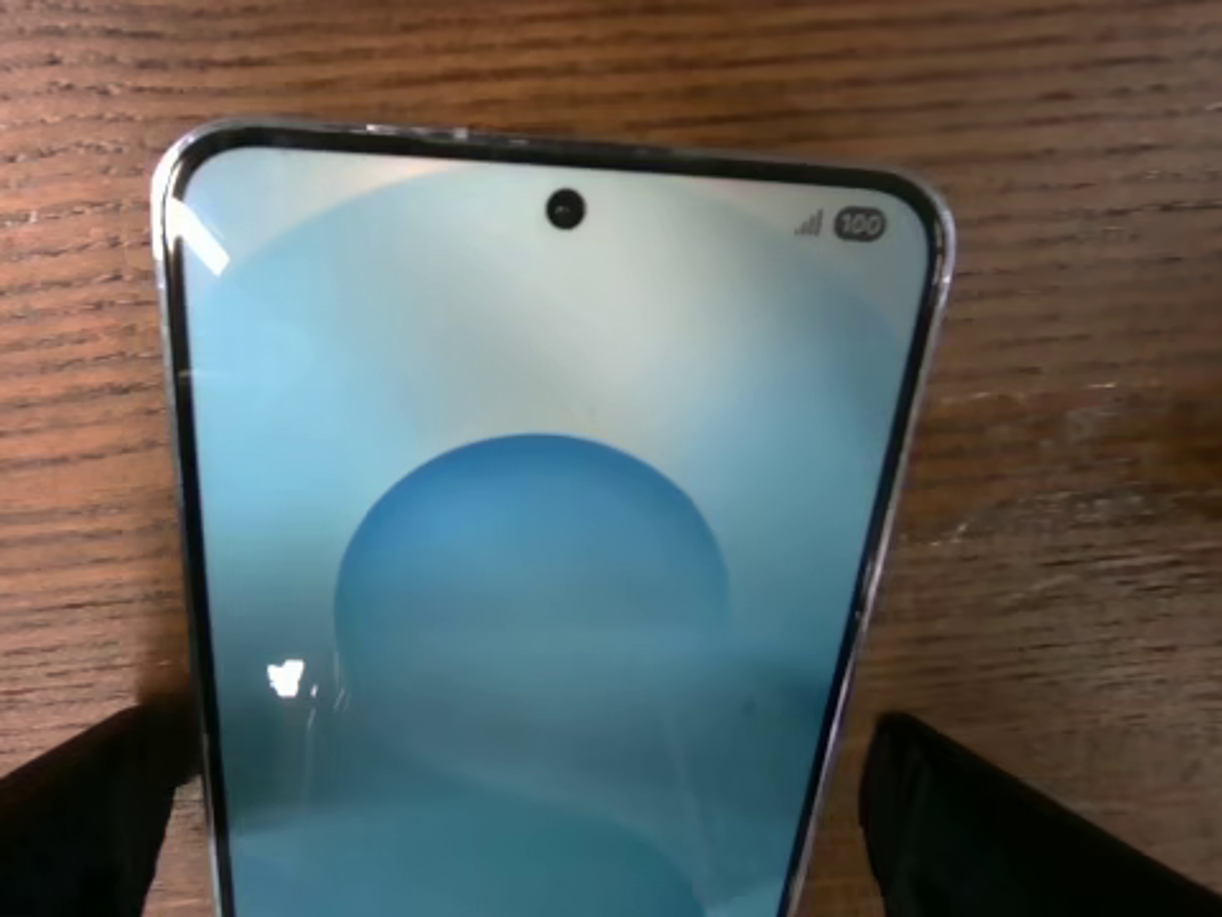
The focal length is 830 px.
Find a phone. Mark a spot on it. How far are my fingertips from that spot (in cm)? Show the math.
Where the fingertips would meet: pixel (522, 753), depth ≈ 9.5 cm
Phone: pixel (548, 352), depth ≈ 7.7 cm
Forward = object depth - fingertip depth = 7.7 - 9.5 = -1.8 cm
Right of the fingertips ≈ 0.3 cm
Down from the fingertips ≈ -4.4 cm
Total distance = sqrt(forward^2 + right^2 + down^2) = sqrt((-1.8)^2 + 0.3^2 + (-4.4)^2) = 4.8 cm
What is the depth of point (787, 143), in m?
0.078
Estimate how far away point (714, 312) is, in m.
0.077
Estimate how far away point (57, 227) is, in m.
0.077
